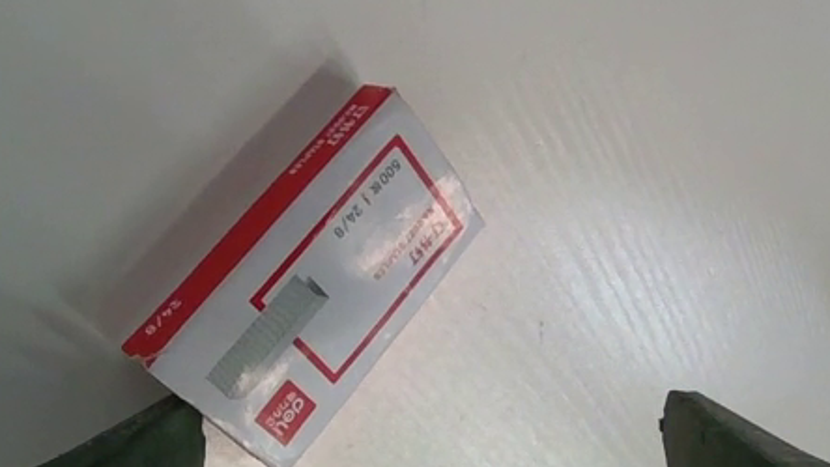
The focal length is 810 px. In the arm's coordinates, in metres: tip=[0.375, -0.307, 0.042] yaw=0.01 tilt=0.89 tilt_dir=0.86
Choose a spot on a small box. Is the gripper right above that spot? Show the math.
Small box: at (268, 337)
Where the gripper would land: (370, 383)
Gap right in the picture ≈ -0.022 m
Gap up in the picture ≈ 0.014 m
Picture right, in the arm's axes = (cos(yaw), sin(yaw)) = (cos(0.01), sin(0.01)) = (1.000, 0.010)
Picture up, in the arm's axes = (-sin(yaw), cos(yaw)) = (-0.010, 1.000)
Move = gap right · picture right + gap up · picture up = -0.022 · (1.000, 0.010) + 0.014 · (-0.010, 1.000) = (-0.022, 0.014) m
New position = tip + move = (0.375, -0.307) + (-0.022, 0.014) = (0.353, -0.293) m
Distance to move = √((-0.022)² + 0.014²) = 0.026 m
Lined up (within 0.02 m)? 0.026 ≥ 0.02, so no
